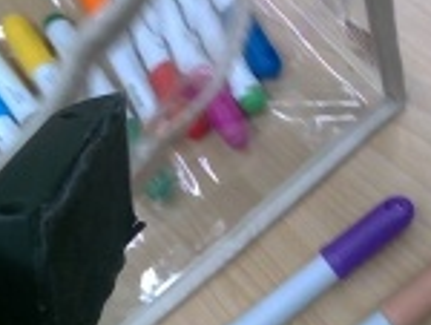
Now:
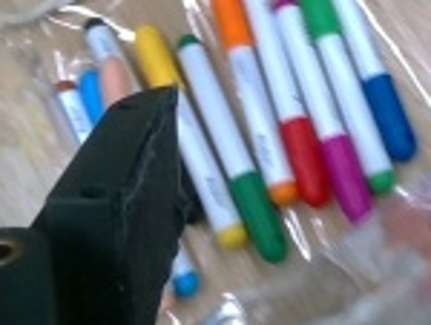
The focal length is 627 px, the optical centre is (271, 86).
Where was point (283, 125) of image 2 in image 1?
[151, 72]
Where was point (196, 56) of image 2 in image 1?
[62, 29]
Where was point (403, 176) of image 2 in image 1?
[275, 93]
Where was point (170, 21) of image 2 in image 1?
[35, 6]
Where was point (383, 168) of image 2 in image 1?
[252, 88]
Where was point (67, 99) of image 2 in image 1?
out of view
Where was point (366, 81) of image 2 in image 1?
[222, 14]
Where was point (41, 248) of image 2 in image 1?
on the gripper
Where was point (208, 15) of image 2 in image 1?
out of view
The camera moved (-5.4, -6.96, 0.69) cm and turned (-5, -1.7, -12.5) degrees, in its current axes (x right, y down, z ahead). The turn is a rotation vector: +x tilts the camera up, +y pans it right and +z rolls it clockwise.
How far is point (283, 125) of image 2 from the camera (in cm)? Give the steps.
In image 1: (151, 72)
Lens distortion: small
Corrected for the turn = (151, 72) rotated by (5, 1.7, 12.5) degrees = (181, -6)
Shift in y = -6 - 125 = -131 px
Pixels from centre = -6 - 86 = -92 px
Depth = (focal length * move down - pixels from centre * move ahead) / shift = (627 * (-6.96) - (-92) * 0.69) / (-131) = (-4363.92 - (-63.48)) / (-131) = -4300.44 / (-131) = 32.8 cm
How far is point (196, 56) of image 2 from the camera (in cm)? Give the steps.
In image 1: (62, 29)
Lens distortion: small
Corrected for the turn = (62, 29) rotated by (5, 1.7, 12.5) degrees = (103, -68)
Shift in y = -68 - 56 = -124 px
Pixels from centre = -68 - 86 = -154 px
Depth = (focal length * move down - pixels from centre * move ahead) / shift = (627 * (-6.96) - (-154) * 0.69) / (-124) = (-4363.92 - (-106.26)) / (-124) = -4257.66 / (-124) = 34.3 cm
